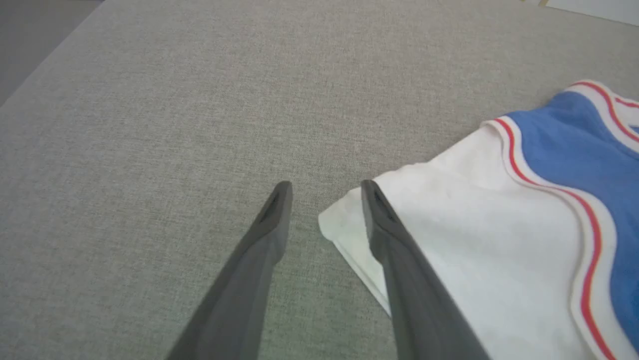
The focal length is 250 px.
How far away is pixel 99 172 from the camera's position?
0.15m

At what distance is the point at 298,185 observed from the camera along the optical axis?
142 millimetres

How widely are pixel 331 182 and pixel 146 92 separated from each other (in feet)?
0.51

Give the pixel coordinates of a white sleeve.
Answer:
[474, 225]

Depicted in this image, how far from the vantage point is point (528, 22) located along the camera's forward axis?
225 millimetres

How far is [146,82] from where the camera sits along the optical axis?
7.21 inches

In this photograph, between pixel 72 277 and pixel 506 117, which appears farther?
pixel 506 117

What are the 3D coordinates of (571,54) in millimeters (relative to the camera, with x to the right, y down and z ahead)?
(224, -102, 201)

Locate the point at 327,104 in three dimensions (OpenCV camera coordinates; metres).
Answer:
(0.007, -0.045, 0.167)

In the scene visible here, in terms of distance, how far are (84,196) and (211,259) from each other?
9.2 cm

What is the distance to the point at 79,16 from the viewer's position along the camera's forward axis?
0.810 ft

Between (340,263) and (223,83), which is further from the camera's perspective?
(223,83)

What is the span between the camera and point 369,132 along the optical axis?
0.514 ft

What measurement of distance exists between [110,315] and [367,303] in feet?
0.42

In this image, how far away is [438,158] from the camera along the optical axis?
0.14 m

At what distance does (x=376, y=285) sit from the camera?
11.9 cm

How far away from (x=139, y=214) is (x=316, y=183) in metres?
0.10

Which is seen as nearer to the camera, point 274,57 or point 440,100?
point 440,100
